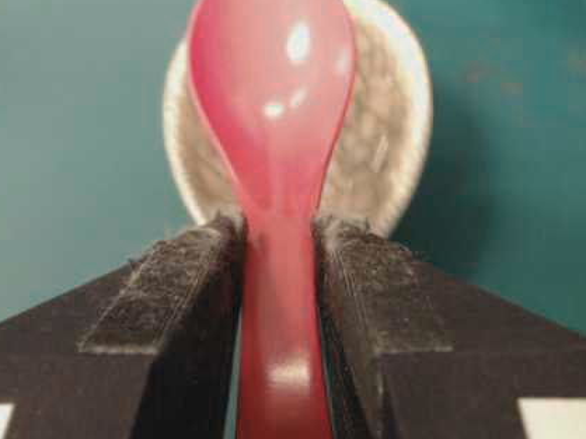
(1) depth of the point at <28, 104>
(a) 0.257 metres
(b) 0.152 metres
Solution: a
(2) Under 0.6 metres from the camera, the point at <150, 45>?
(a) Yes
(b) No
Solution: a
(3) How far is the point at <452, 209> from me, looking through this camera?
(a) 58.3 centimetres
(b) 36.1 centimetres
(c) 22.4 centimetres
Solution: c
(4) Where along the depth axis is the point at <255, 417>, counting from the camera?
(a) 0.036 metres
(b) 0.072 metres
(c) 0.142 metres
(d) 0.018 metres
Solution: c
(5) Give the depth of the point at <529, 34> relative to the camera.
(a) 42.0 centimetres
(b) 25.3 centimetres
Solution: b
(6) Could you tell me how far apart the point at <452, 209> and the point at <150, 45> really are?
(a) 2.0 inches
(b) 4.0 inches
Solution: b
